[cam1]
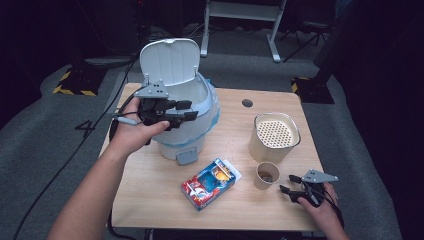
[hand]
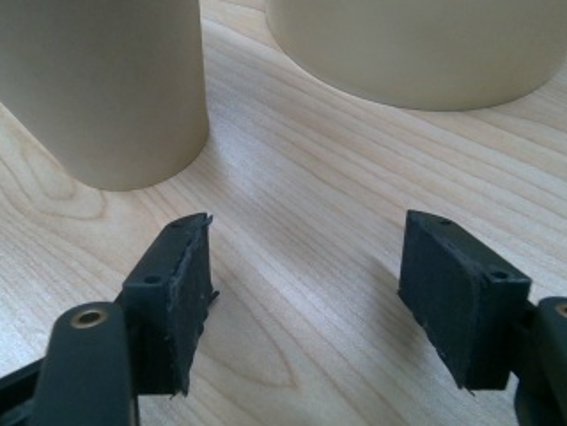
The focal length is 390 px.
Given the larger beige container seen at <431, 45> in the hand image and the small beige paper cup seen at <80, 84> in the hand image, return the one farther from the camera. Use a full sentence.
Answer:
Checking the larger beige container seen at <431, 45> in the hand image against the small beige paper cup seen at <80, 84> in the hand image, the farther from the camera turns out to be the larger beige container.
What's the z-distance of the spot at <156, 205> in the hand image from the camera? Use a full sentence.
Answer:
The camera sees the spot at <156, 205> in the hand image at a depth of 4.8 in.
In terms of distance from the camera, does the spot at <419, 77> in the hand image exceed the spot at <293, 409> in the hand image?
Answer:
Yes
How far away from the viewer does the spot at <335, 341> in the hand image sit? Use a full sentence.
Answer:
Seen from the camera, the spot at <335, 341> in the hand image lies at a depth of 4.0 in.
